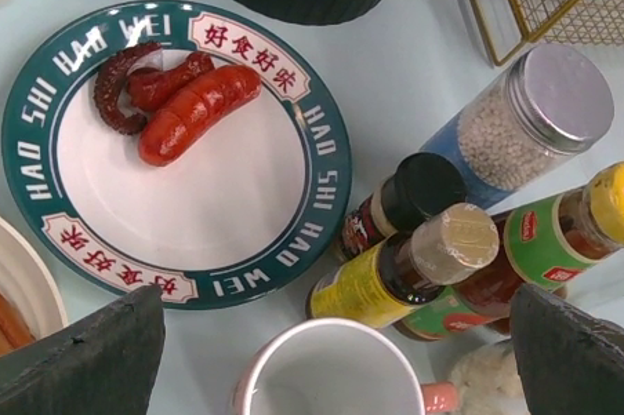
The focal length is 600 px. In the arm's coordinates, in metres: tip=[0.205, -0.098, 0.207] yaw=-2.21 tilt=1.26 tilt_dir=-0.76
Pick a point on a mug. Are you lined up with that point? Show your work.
Mug: at (332, 401)
Going straight down, the gripper lands at: (245, 359)
Error right in the image ≈ 0.059 m
Error up in the image ≈ -0.011 m
Image right, in the arm's axes = (cos(yaw), sin(yaw)) = (cos(-2.21), sin(-2.21)) = (-0.597, -0.803)
Image up, in the arm's axes = (-sin(yaw), cos(yaw)) = (0.803, -0.597)
Move = error right × image right + error up × image up = 0.059 × (-0.597, -0.803) + (-0.011) × (0.803, -0.597) = (-0.044, -0.041) m
Goal = tip + move = (0.205, -0.098) + (-0.044, -0.041) = (0.161, -0.139) m
Distance to move = √((-0.044)² + (-0.041)²) = 0.060 m
Lined up (within 0.02 m)? 0.060 ≥ 0.02, so no
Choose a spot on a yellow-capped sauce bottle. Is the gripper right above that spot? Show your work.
Yellow-capped sauce bottle: at (396, 276)
Going straight down, the gripper lands at: (245, 359)
Error right in the image ≈ 0.067 m
Error up in the image ≈ 0.040 m
Image right, in the arm's axes = (cos(yaw), sin(yaw)) = (cos(-2.21), sin(-2.21)) = (-0.597, -0.803)
Image up, in the arm's axes = (-sin(yaw), cos(yaw)) = (0.803, -0.597)
Move = error right × image right + error up × image up = 0.067 × (-0.597, -0.803) + 0.040 × (0.803, -0.597) = (-0.008, -0.078) m
Goal = tip + move = (0.205, -0.098) + (-0.008, -0.078) = (0.197, -0.176) m
Distance to move = √((-0.008)² + (-0.078)²) = 0.078 m
Lined up (within 0.02 m)? 0.078 ≥ 0.02, so no
